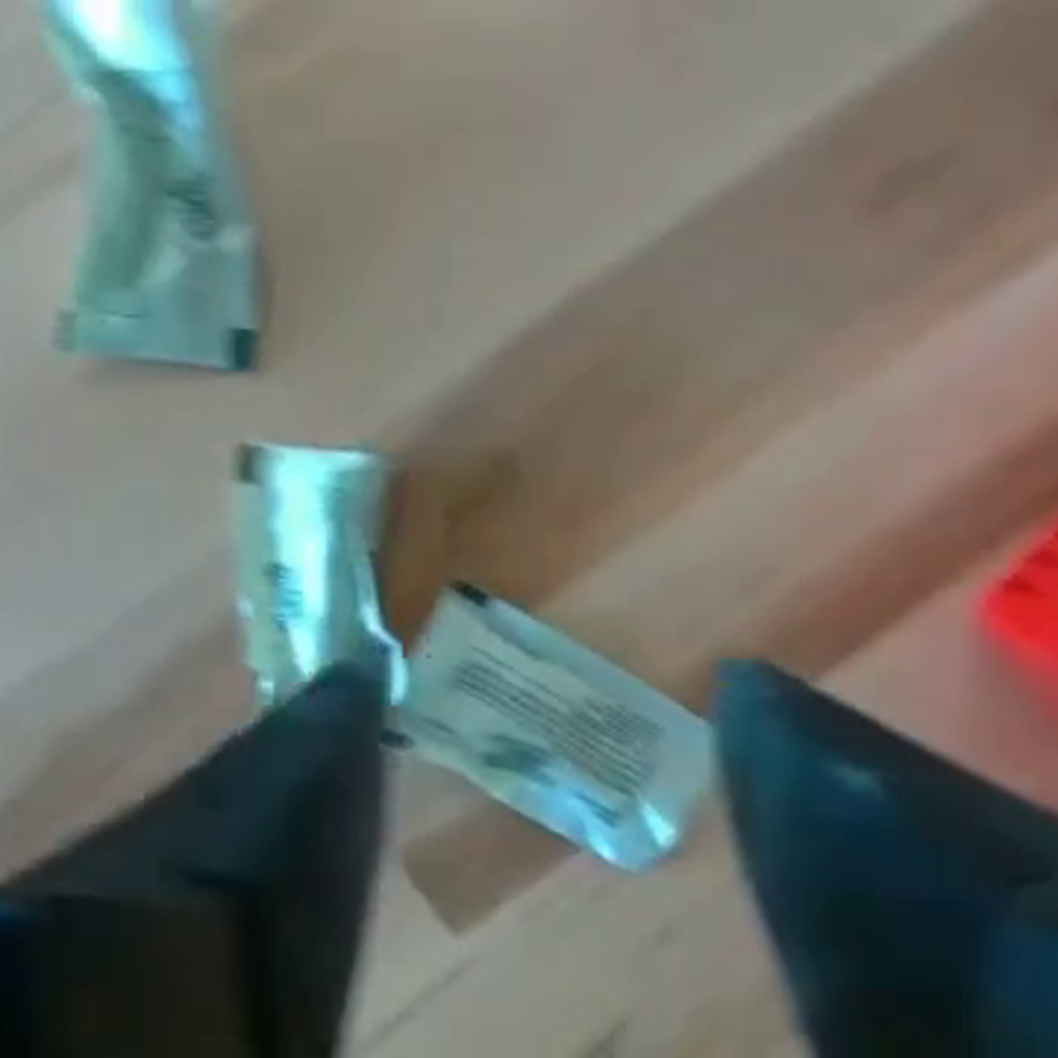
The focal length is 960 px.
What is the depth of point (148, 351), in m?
0.167
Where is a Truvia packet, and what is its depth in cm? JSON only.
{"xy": [521, 715], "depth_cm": 17.8}
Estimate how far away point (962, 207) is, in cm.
17.7
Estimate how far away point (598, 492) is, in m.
0.177
